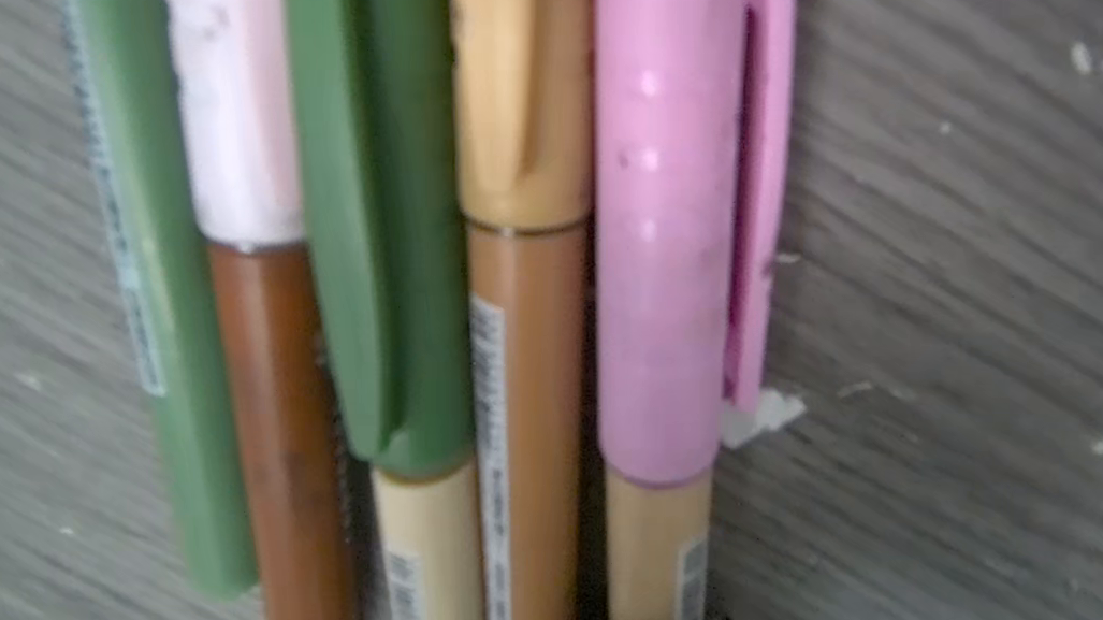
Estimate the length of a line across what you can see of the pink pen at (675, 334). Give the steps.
Actual size ≈ 1.8 cm
Edge pixels: (597, 334), (765, 334)
Size in the image = 765 − 597 = 168 px
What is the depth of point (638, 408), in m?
0.072
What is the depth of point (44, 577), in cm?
10.7
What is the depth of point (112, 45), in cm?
6.7
